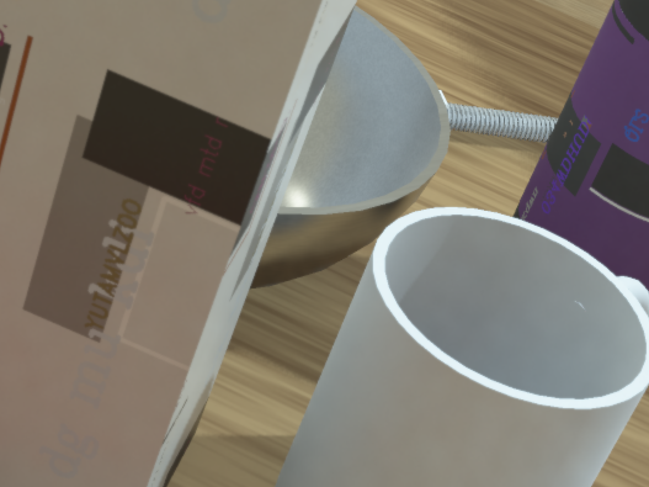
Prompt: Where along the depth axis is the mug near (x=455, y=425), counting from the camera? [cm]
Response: 39.0 centimeters.

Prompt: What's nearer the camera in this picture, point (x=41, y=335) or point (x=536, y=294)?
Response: Point (x=41, y=335).

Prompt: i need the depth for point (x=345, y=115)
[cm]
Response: 55.7 centimeters.

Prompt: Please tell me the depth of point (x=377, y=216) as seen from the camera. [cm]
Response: 47.5 centimeters.

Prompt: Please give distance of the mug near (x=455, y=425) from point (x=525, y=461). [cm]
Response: 1.9 centimeters.

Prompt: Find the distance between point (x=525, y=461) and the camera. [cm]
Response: 39.4 centimeters.

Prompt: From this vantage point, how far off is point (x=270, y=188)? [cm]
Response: 37.1 centimeters.

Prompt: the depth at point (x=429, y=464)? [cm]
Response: 39.8 centimeters.

